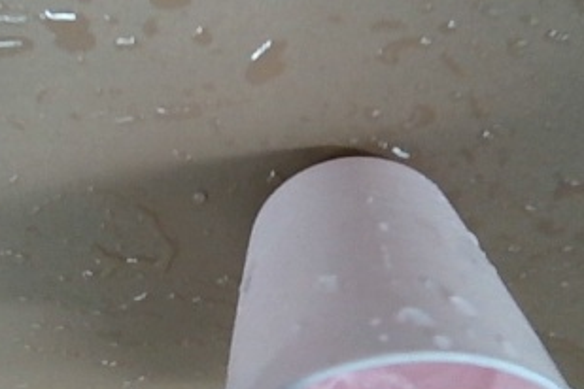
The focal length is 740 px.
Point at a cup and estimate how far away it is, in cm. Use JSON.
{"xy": [390, 354], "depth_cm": 11.5}
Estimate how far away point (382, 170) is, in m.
0.193
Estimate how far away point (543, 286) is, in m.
0.225
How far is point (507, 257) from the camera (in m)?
0.220
